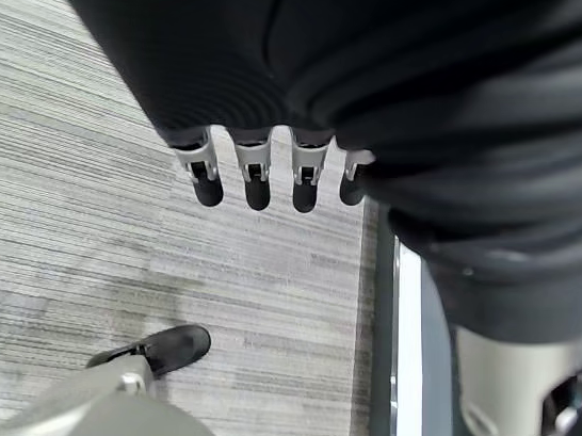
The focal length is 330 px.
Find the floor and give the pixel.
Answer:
(83,224)

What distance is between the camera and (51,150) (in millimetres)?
570

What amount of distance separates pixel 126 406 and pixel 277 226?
479 mm

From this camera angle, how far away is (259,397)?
0.59m

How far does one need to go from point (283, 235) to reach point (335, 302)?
0.18 metres

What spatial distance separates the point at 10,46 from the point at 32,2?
0.10m

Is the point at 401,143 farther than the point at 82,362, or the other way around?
the point at 82,362

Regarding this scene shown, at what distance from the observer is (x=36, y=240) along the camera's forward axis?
534mm

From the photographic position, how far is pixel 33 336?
504 millimetres

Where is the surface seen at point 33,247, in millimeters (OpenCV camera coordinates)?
(-399, 47, 531)

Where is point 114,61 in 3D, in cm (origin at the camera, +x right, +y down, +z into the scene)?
(-3.9, -3.5, 7.8)

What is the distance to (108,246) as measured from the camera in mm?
564

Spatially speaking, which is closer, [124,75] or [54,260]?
[124,75]

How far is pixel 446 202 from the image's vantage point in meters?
0.06

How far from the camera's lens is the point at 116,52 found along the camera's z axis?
0.07 metres

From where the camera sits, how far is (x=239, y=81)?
0.255 ft

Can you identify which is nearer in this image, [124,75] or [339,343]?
[124,75]

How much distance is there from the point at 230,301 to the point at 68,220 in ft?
0.97
